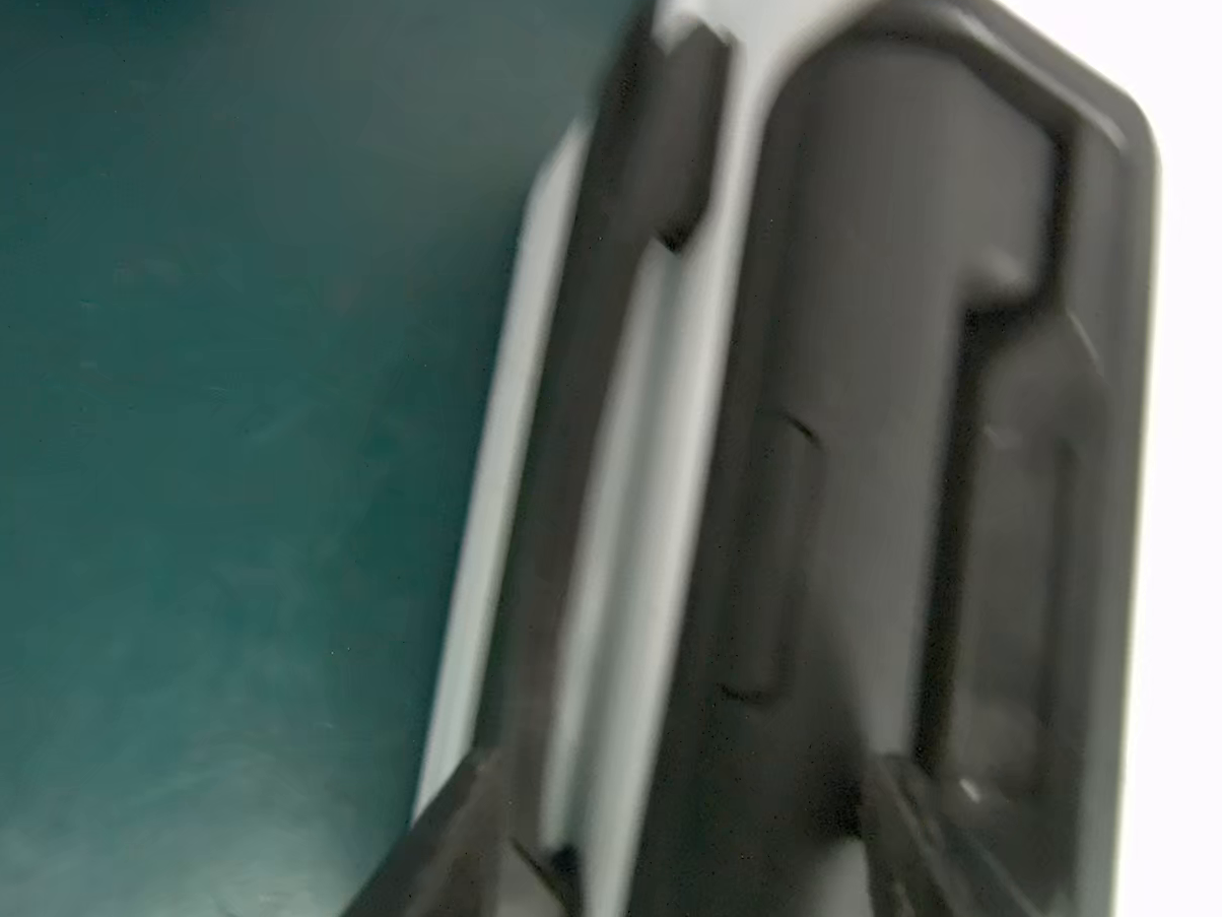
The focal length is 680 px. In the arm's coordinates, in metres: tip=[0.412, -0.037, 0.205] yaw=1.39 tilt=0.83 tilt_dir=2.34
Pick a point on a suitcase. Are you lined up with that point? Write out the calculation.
Suitcase: pixel (1012, 668)
Going straight down, the gripper lands at: (678, 795)
Gap right in the picture ≈ 0.046 m
Gap up in the picture ≈ 0.015 m
Picture right, in the arm's axes = (cos(yaw), sin(yaw)) = (cos(1.39), sin(1.39)) = (0.180, 0.984)
Picture up, in the arm's axes = (-sin(yaw), cos(yaw)) = (-0.984, 0.180)
Move = gap right × picture right + gap up × picture up = 0.046 × (0.180, 0.984) + 0.015 × (-0.984, 0.180) = (-0.006, 0.048) m
Goal = tip + move = (0.412, -0.037) + (-0.006, 0.048) = (0.406, 0.011) m
Length of the move = √((-0.006)² + 0.048²) = 0.048 m
Lined up (within 0.02 m)? 0.048 ≥ 0.02, so no
